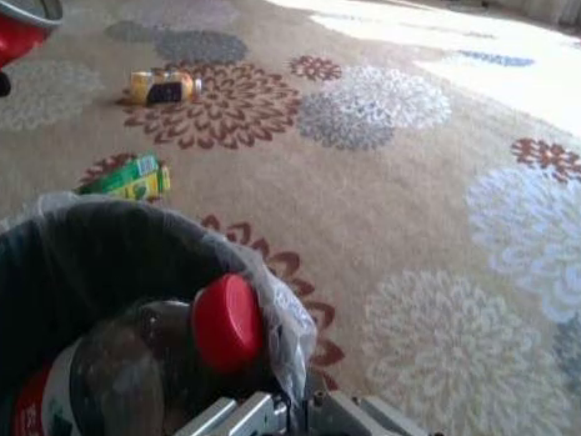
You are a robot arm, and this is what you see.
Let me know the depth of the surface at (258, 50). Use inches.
64.9 inches, roughly.

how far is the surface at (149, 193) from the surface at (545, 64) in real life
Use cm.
I get 173.3 centimeters.

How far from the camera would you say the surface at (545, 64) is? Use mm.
The surface at (545, 64) sits about 1822 millimeters away.

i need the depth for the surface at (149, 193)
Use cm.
I'd say 89.0 centimeters.

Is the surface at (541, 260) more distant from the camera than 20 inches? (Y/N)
Y.

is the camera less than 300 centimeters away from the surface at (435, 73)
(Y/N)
Y.

